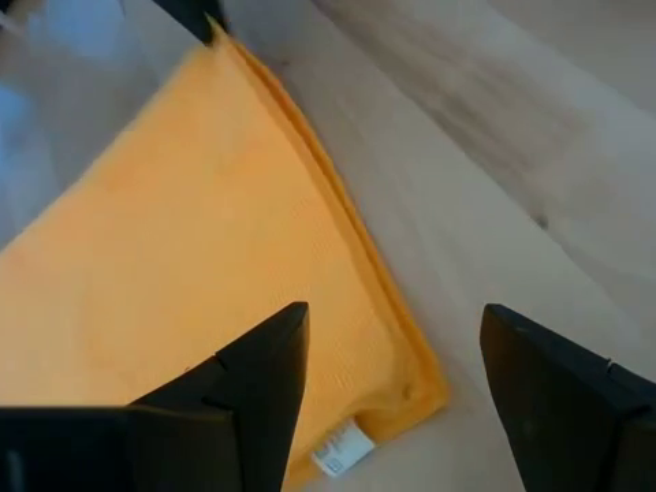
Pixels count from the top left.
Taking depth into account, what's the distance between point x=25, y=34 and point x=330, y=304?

I'd say 0.412 metres.

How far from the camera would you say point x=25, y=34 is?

The depth is 0.404 metres.

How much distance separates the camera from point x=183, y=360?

I'd say 0.194 metres.

